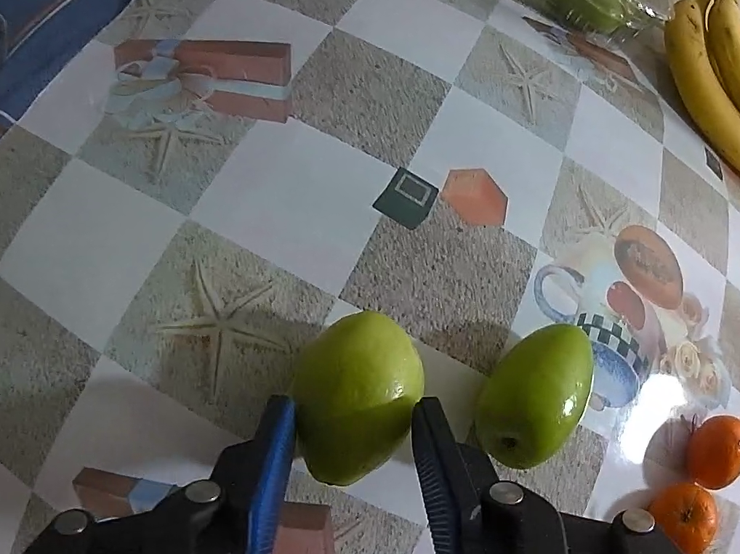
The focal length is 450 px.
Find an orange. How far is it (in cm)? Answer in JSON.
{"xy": [718, 446], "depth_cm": 14.1}
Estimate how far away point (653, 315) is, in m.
0.183
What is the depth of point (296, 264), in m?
0.164
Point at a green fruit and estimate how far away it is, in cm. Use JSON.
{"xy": [359, 380], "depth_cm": 11.5}
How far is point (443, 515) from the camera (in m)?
0.077
